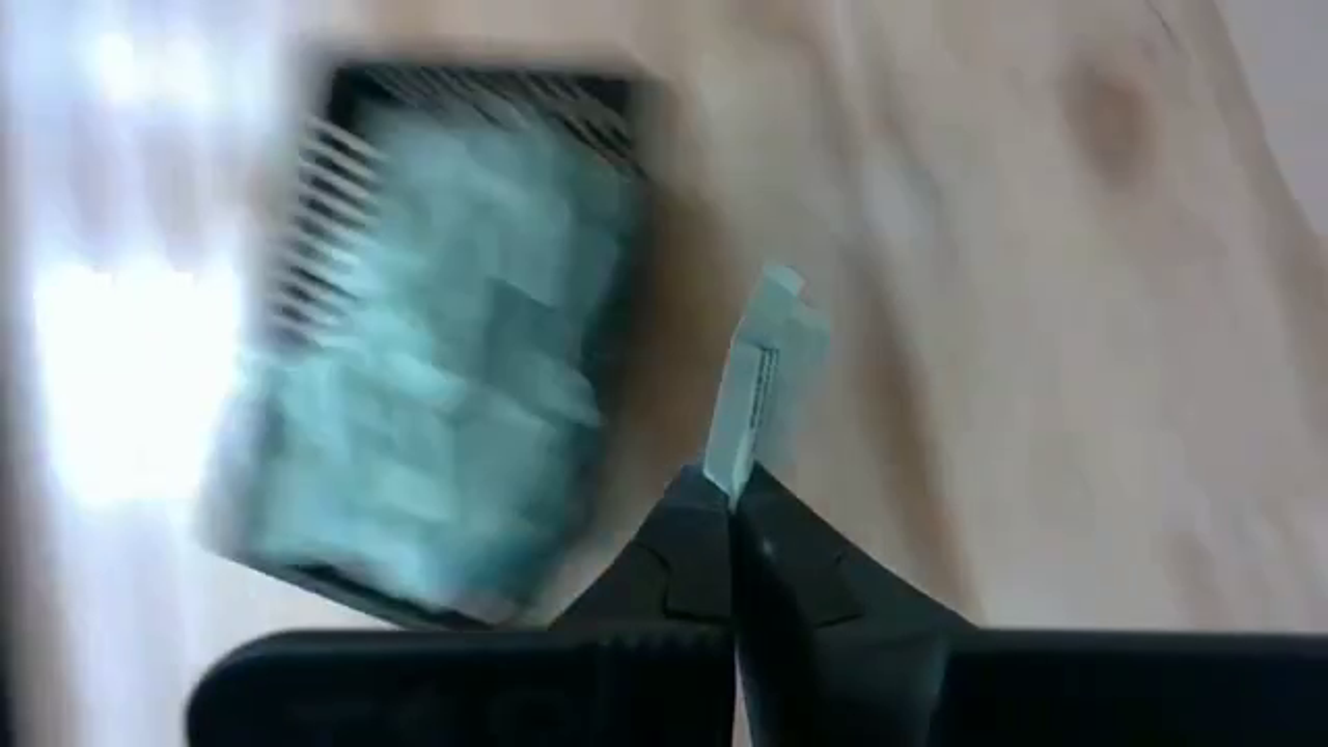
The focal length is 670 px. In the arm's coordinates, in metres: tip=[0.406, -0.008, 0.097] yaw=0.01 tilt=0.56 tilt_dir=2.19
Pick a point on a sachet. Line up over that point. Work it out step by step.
Sachet: pixel (731, 461)
Going straight down, the gripper lands at: (810, 474)
Gap right in the picture ~ 0.002 m
Gap up in the picture ~ 0.006 m
Picture right, in the arm's axes = (cos(yaw), sin(yaw)) = (cos(0.01), sin(0.01)) = (1.000, 0.010)
Picture up, in the arm's axes = (-sin(yaw), cos(yaw)) = (-0.010, 1.000)
Move = gap right * picture right + gap up * picture up = 0.002 * (1.000, 0.010) + 0.006 * (-0.010, 1.000) = (0.002, 0.006) m
New position = tip + move = (0.406, -0.008) + (0.002, 0.006) = (0.408, -0.002) m
Length of the move = sqrt(0.002**2 + 0.006**2) = 0.006 m
Lined up already (within 0.02 m)? 0.006 < 0.02, so yes
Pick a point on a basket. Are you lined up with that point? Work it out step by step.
Basket: pixel (449, 374)
Going straight down, the gripper lands at: (810, 474)
Gap right in the picture ~ -0.080 m
Gap up in the picture ~ 0.026 m
Picture right, in the arm's axes = (cos(yaw), sin(yaw)) = (cos(0.01), sin(0.01)) = (1.000, 0.010)
Picture up, in the arm's axes = (-sin(yaw), cos(yaw)) = (-0.010, 1.000)
Move = gap right * picture right + gap up * picture up = -0.080 * (1.000, 0.010) + 0.026 * (-0.010, 1.000) = (-0.080, 0.025) m
New position = tip + move = (0.406, -0.008) + (-0.080, 0.025) = (0.326, 0.017) m
Length of the move = sqrt((-0.080)**2 + 0.025**2) = 0.084 m
Lined up (within 0.02 m)? 0.084 >= 0.02, so no
